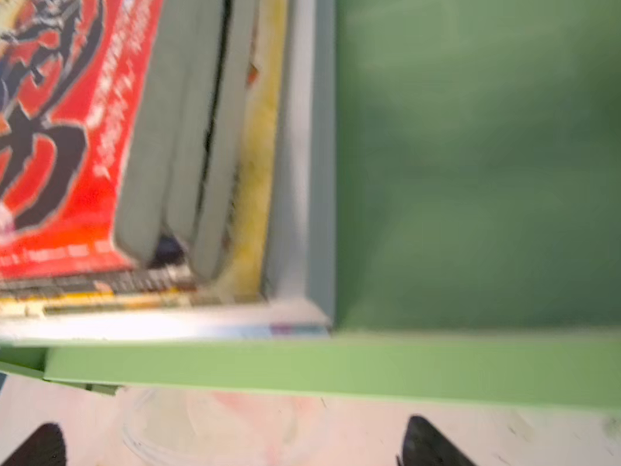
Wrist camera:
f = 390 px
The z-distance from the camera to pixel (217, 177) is 124 mm.
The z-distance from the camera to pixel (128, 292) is 130 mm.
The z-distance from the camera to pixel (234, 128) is 136 mm.
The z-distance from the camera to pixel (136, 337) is 172 mm.
